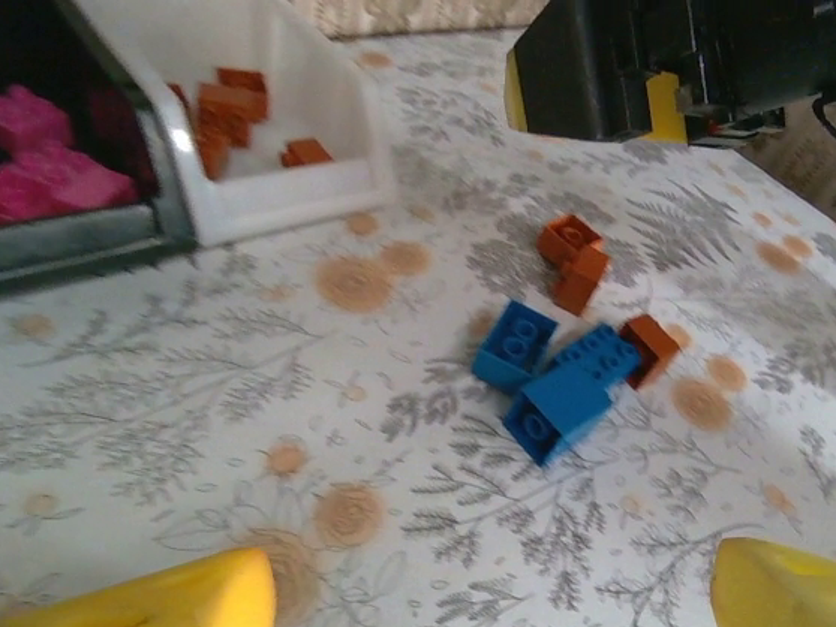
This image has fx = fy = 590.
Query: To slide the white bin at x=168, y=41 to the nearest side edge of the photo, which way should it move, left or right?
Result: left
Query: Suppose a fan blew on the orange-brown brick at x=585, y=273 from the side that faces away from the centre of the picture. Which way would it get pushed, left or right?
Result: left
